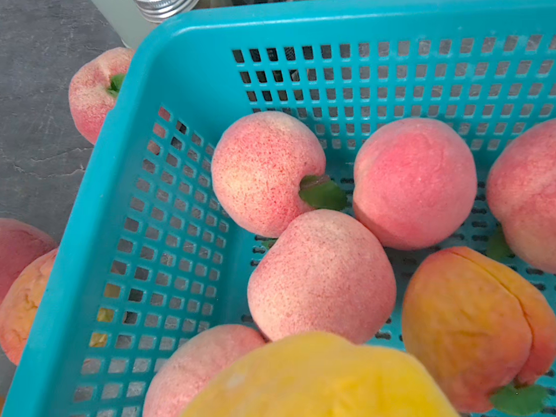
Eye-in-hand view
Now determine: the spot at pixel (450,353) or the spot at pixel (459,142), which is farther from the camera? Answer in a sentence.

The spot at pixel (459,142) is further away.

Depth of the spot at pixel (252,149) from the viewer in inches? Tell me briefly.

Approximately 7.5 inches.

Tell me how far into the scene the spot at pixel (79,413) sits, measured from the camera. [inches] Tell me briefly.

Somewhere near 6.2 inches.

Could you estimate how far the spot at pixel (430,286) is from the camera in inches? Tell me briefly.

Around 6.4 inches.

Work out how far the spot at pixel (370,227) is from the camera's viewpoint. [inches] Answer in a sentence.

It's 7.3 inches away.

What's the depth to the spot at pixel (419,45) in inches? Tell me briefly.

Close to 6.8 inches.

